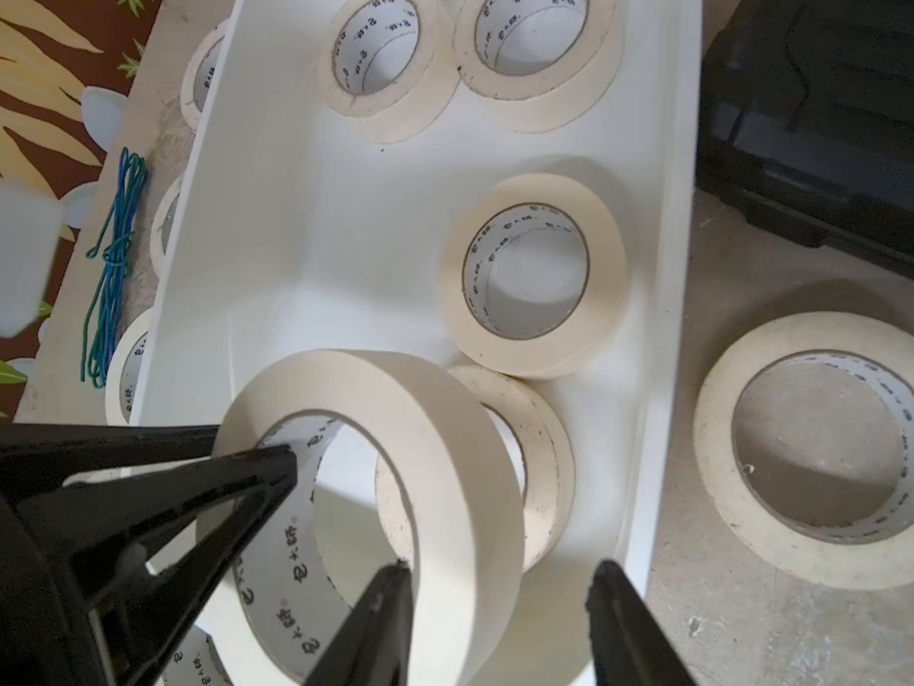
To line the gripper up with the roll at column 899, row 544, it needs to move 17 centimeters right.
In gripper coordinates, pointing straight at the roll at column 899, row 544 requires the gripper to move down.
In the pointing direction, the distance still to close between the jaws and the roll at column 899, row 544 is 8 centimeters.
